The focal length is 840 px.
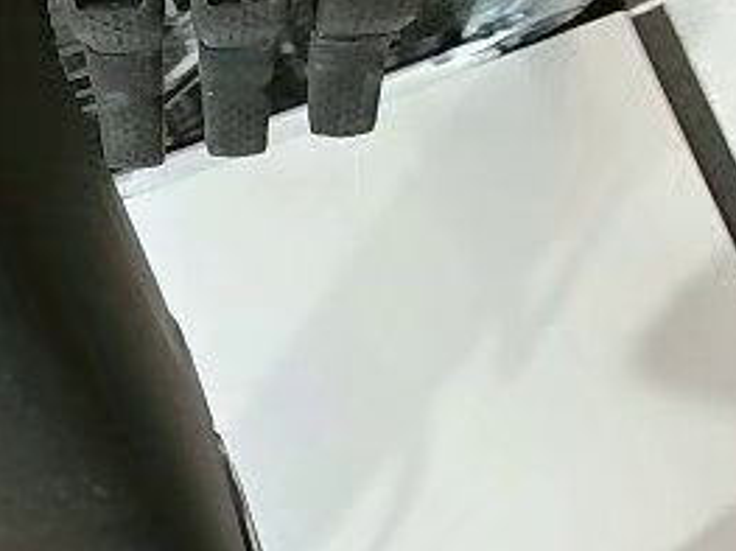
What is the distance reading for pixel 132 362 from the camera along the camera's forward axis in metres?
0.06

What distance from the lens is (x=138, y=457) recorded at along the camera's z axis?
0.07 m

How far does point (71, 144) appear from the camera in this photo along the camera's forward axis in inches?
2.33

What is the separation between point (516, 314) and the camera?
62.6 centimetres

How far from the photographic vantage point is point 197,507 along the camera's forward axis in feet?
0.24

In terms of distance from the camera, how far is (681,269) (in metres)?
0.78

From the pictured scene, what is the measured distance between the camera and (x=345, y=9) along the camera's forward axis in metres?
0.14

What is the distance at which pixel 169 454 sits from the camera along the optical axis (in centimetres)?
6.8

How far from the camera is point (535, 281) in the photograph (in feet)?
2.14
